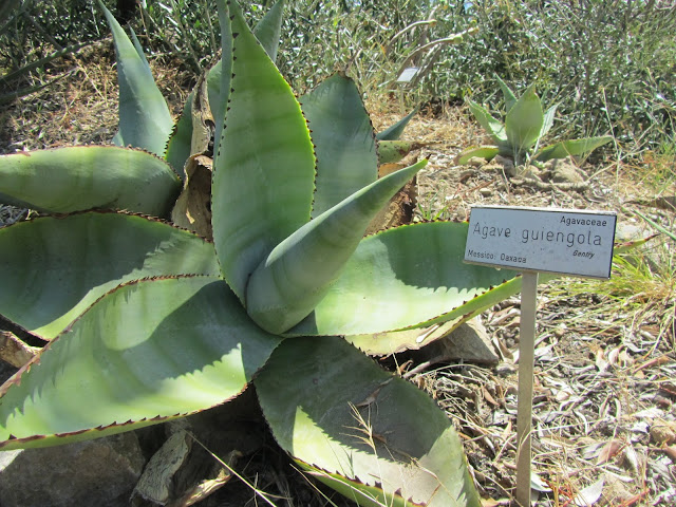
Camera distance of the plant label sign at (542, 240)? Use mm.
=> 834mm from the camera.
Distance of the thick succulent leaf at (407, 283) from the lens? Use mm.
=> That's 950mm.
Would a 200mm slot accommodate the thick succulent leaf at (407, 283) widthwise?
=> yes
What length does the plant label sign at (542, 240) have? Use mm.
=> I make the plant label sign at (542, 240) about 150mm.
